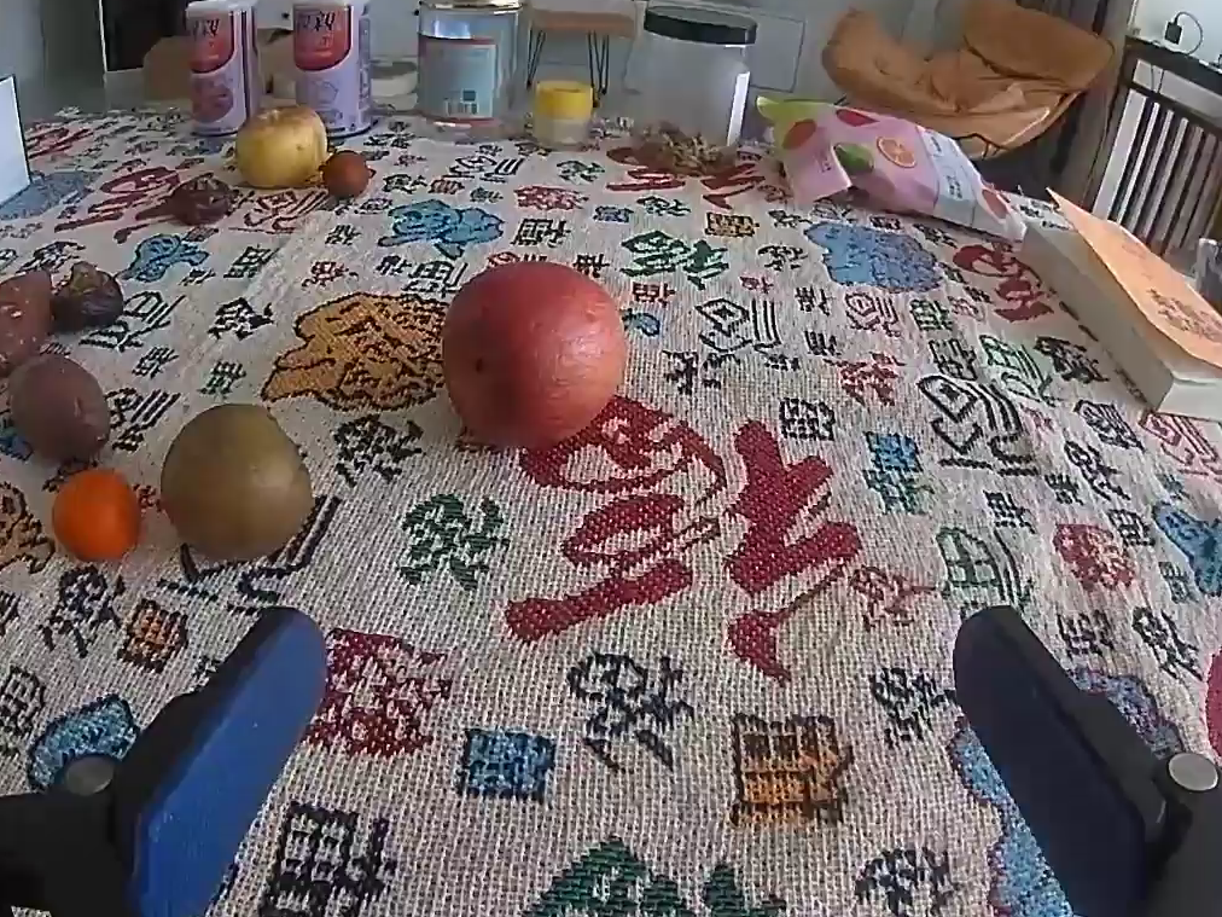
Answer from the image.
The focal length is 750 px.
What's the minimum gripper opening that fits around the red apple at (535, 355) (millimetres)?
About 65 millimetres
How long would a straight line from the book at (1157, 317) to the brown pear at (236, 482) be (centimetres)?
About 46.4 centimetres
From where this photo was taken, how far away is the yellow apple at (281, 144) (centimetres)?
About 43.0 centimetres
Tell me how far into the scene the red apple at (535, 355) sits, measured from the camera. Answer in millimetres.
About 234 millimetres
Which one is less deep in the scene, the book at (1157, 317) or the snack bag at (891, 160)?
The book
